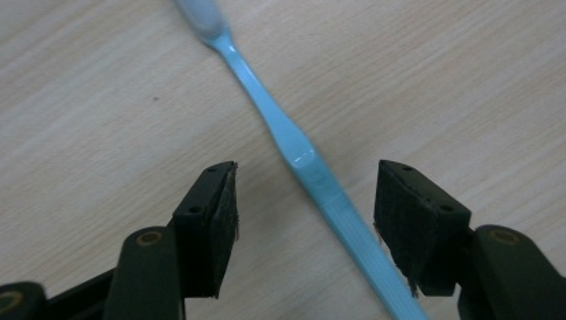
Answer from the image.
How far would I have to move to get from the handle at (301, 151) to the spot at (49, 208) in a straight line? 10.2 centimeters
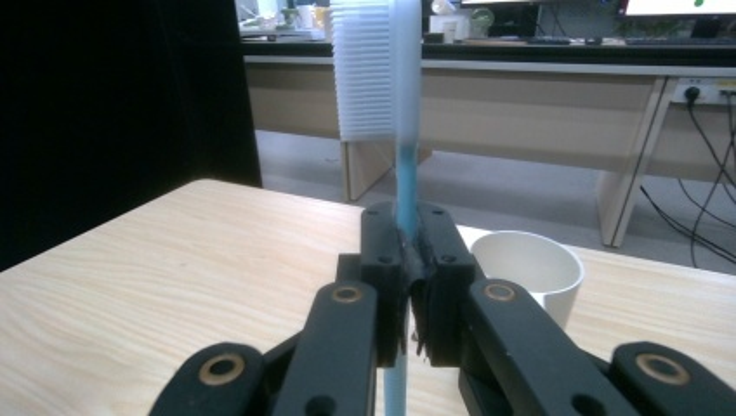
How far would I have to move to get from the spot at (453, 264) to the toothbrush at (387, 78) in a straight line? 4.5 centimeters
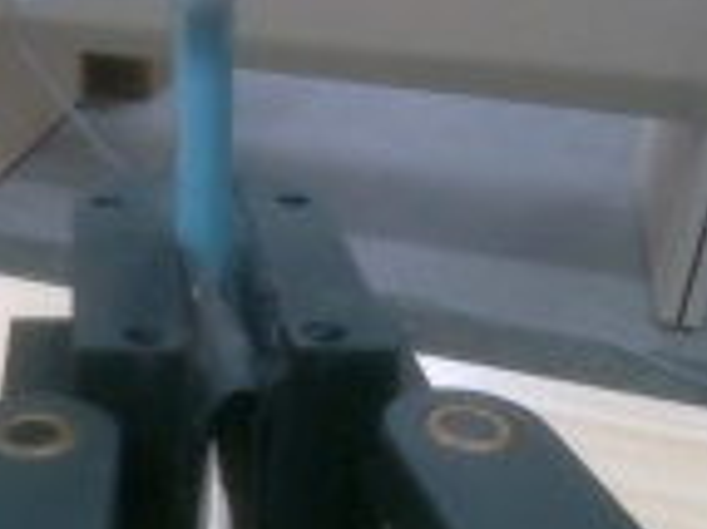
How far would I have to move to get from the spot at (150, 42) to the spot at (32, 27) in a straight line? 19.8 centimeters
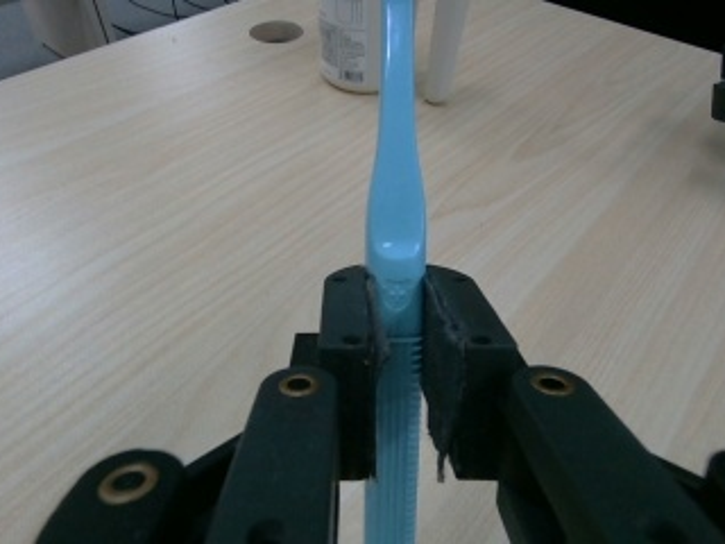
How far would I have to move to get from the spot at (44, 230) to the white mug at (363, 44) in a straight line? 23.3 centimeters
